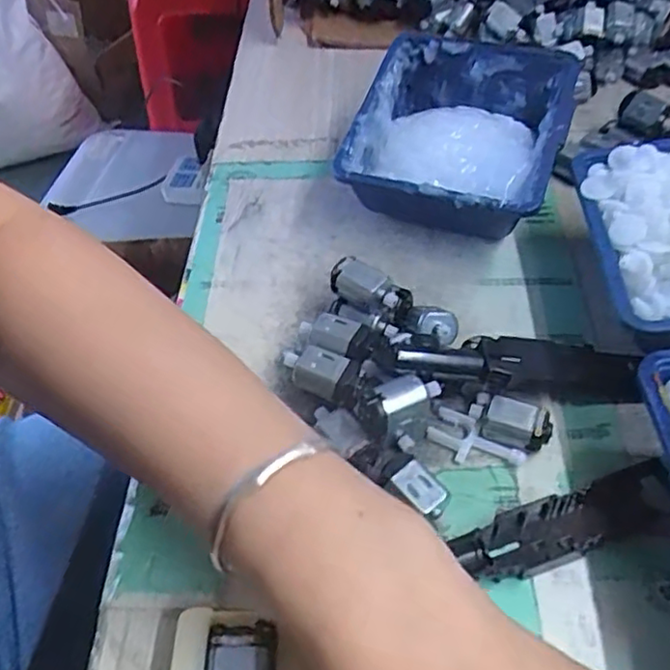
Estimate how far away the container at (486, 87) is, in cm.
38.4
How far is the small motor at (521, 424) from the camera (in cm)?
28.5
